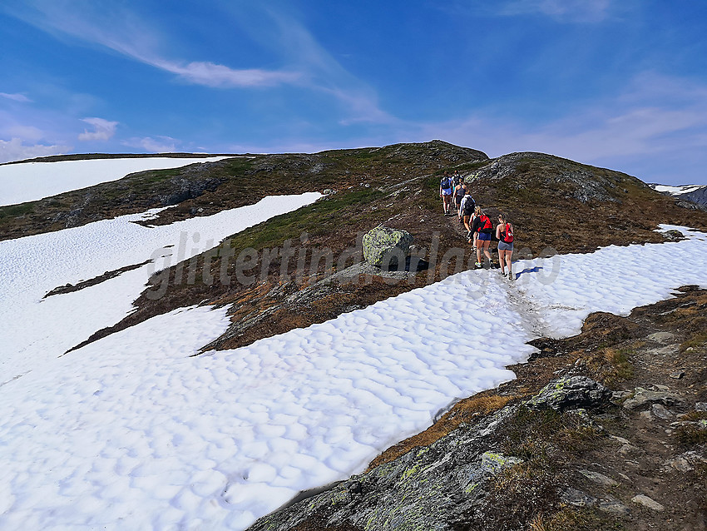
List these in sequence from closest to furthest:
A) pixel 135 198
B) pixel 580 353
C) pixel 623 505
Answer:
pixel 623 505 < pixel 580 353 < pixel 135 198

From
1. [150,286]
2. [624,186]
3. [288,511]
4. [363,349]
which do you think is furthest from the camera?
[624,186]

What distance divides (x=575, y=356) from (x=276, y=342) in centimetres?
883

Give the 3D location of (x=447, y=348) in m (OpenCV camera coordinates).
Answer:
(2.72, 2.38, 10.45)

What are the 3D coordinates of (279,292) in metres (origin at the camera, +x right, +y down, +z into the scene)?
(-3.74, 1.36, 18.23)

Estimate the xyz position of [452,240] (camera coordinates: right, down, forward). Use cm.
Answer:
(557, -143, 2052)

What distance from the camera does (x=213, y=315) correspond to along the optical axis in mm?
18125

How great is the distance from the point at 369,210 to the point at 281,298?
19.7 m

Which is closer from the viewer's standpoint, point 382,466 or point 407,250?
point 382,466

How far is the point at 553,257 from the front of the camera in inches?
704

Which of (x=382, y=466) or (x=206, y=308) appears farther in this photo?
(x=206, y=308)

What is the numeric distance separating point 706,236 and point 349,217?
24.8 meters

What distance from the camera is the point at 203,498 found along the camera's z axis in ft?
20.9

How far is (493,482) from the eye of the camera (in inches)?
165

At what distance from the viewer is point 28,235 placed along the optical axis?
44438 mm

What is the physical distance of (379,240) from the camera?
58.3 feet

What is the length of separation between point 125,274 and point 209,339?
22.9 meters

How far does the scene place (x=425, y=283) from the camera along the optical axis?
51.5 ft

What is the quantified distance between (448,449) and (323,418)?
3.44 m

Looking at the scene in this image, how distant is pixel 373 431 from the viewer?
7.33 meters

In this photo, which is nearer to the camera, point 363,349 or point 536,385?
point 536,385

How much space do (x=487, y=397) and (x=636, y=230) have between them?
2270 cm

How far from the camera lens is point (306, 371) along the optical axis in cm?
1026
